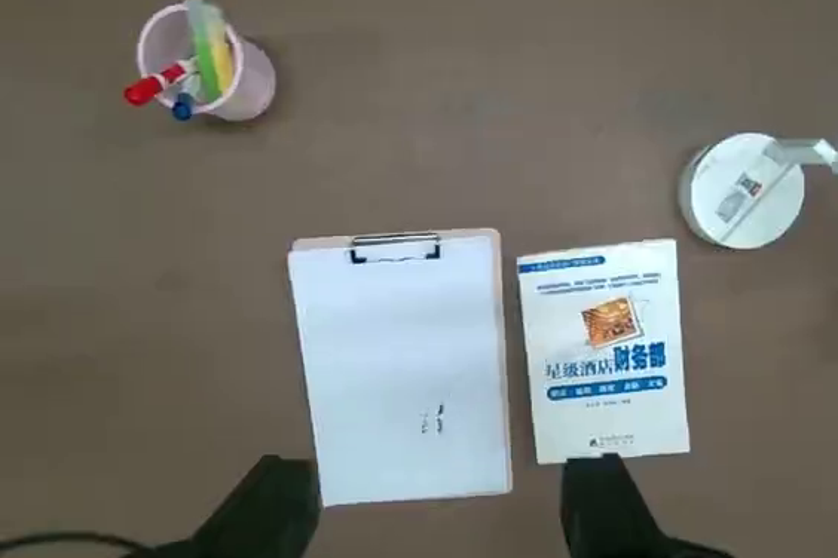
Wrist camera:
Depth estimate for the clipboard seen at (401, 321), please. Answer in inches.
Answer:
About 24.7 in.
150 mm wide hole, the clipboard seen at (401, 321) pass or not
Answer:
No.
